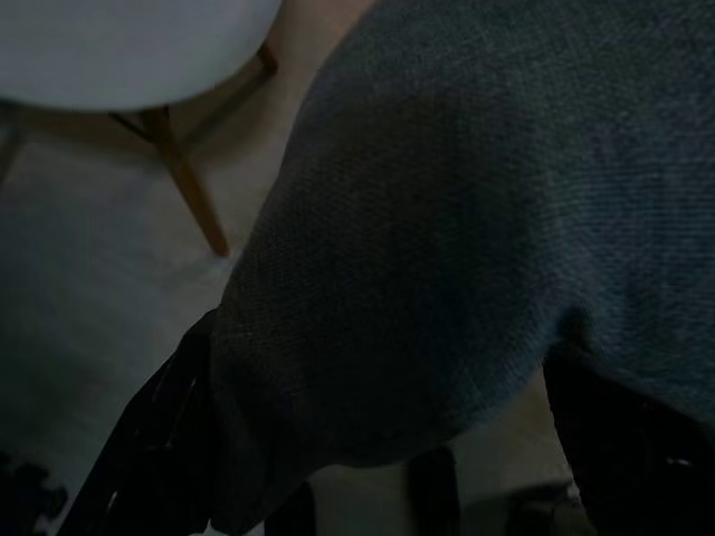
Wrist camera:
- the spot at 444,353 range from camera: 68 mm
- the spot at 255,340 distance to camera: 76 mm
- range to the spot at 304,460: 81 mm
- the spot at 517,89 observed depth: 69 mm
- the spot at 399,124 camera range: 71 mm
